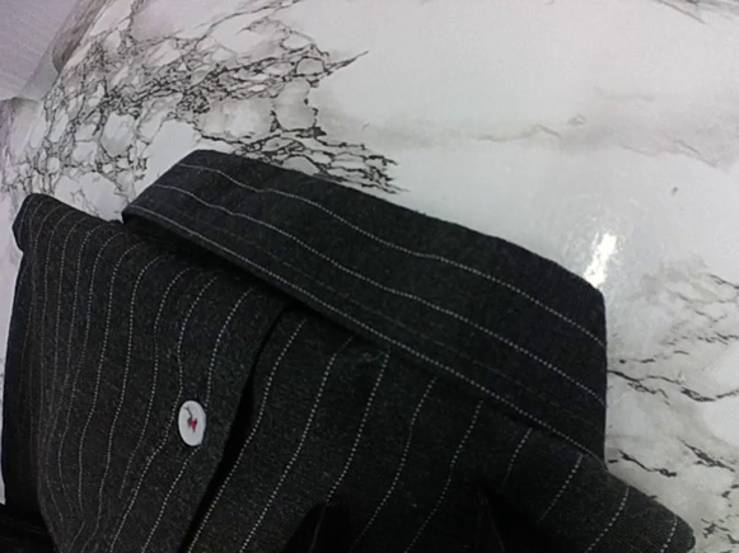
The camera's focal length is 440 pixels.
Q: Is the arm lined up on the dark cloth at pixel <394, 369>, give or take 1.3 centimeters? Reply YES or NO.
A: NO
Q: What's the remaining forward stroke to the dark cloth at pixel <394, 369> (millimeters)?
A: Something like 17 millimeters.
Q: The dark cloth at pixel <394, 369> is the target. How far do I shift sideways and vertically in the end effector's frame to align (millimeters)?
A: Shift 1 millimeter to the left and 33 millimeters up.
